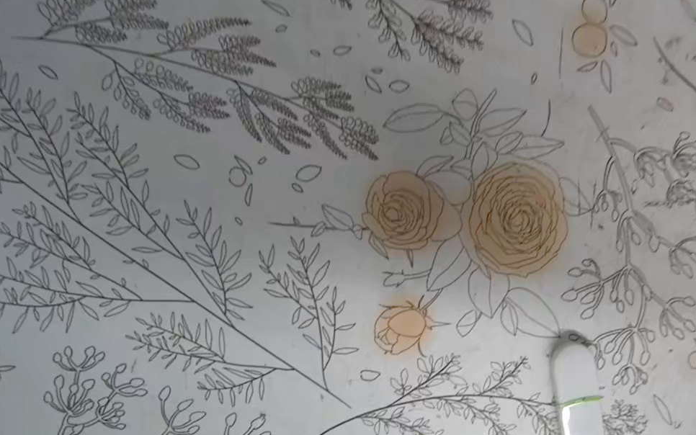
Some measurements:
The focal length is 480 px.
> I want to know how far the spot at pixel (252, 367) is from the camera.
about 0.185m
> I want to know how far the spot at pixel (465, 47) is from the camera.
about 0.172m
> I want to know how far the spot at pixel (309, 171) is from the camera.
about 0.182m
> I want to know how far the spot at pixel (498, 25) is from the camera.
about 0.170m
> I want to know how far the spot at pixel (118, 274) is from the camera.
about 0.192m
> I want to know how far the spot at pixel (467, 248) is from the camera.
about 0.172m
